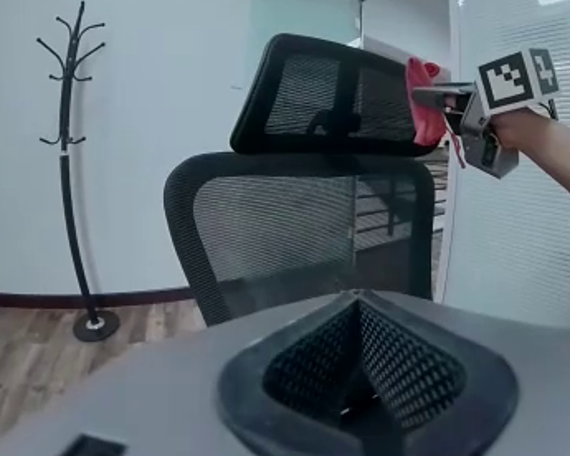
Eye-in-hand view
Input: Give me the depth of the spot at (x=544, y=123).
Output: 16.4 centimeters
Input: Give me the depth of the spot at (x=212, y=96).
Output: 145.9 centimeters
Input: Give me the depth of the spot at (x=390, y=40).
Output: 129.8 centimeters
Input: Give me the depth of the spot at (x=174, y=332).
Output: 152.8 centimeters
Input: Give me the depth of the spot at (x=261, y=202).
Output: 39.6 centimeters
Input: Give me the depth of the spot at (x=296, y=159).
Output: 39.7 centimeters
